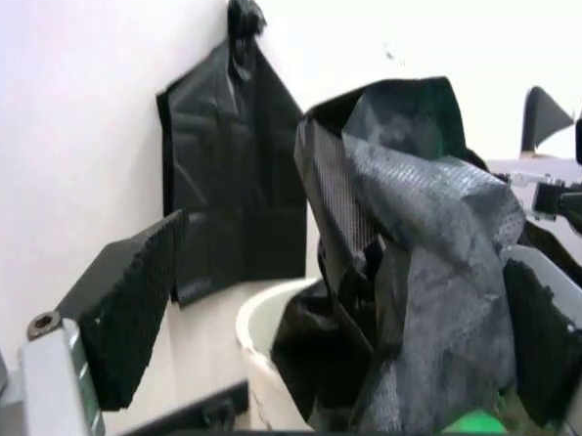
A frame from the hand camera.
Prompt: So how far away from us is the spot at pixel x=35, y=12 in this picture, in cm?
Response: 41.6cm.

Prompt: Is the spot at pixel x=545, y=19 more than 79cm from where the picture was taken? Return a boolean.
Response: True

Prompt: From this vantage point, how far off is the spot at pixel x=150, y=63, in cm?
Response: 51.6cm.

